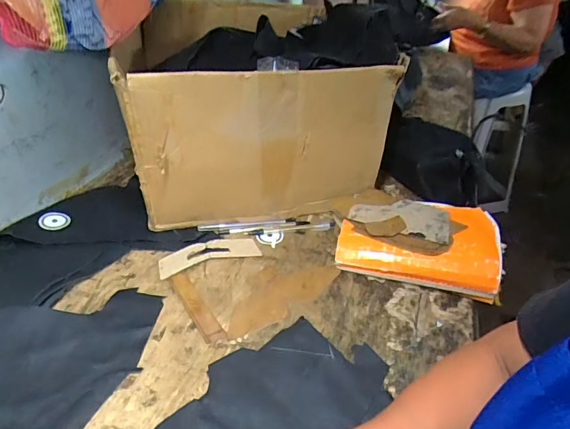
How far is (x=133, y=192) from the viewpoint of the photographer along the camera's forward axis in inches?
26.80

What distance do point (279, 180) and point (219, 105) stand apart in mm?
143

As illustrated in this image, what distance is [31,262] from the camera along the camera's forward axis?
54.4 centimetres

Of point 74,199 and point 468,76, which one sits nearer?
point 74,199

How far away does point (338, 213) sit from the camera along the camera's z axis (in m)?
0.598

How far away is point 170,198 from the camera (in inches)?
22.33

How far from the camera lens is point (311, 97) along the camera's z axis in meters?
0.506

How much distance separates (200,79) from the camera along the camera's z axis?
18.12 inches

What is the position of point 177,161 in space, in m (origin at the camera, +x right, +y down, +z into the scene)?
(-0.136, -0.068, 0.525)

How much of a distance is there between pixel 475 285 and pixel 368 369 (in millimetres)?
175

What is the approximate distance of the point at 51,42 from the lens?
392 millimetres

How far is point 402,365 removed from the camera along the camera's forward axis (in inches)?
17.61

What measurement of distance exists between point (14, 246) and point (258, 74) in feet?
1.324

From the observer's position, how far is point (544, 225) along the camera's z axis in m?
1.707

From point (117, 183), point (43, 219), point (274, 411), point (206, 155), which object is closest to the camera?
point (274, 411)

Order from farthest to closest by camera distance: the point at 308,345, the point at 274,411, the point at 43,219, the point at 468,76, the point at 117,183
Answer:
the point at 468,76
the point at 117,183
the point at 43,219
the point at 308,345
the point at 274,411

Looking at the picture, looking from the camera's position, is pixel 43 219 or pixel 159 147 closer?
pixel 159 147

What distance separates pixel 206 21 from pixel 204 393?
2.130ft

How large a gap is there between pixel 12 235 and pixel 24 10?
32.2 cm

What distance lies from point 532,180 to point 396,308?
60.85 inches

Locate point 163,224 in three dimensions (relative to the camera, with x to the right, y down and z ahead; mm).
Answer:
(-176, 15, 596)

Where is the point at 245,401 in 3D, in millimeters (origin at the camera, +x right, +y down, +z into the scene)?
(-39, 181, 400)

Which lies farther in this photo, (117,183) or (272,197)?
(117,183)
